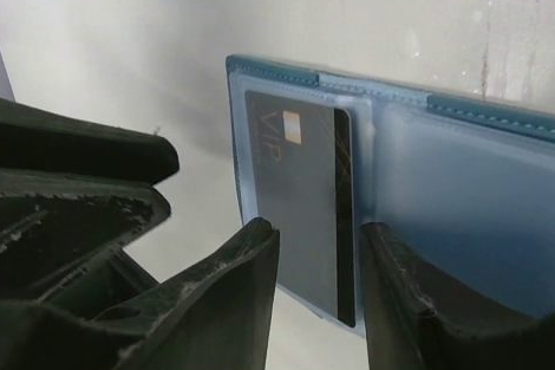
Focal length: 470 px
Along the tool axis, the dark grey credit card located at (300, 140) sits beyond the tool tip by 3 cm.
Centering the tool tip on the card holder located at (531, 205) calls for a sideways translation of 5 cm right.
The estimated depth of the card holder located at (531, 205) from the camera is 12 cm.
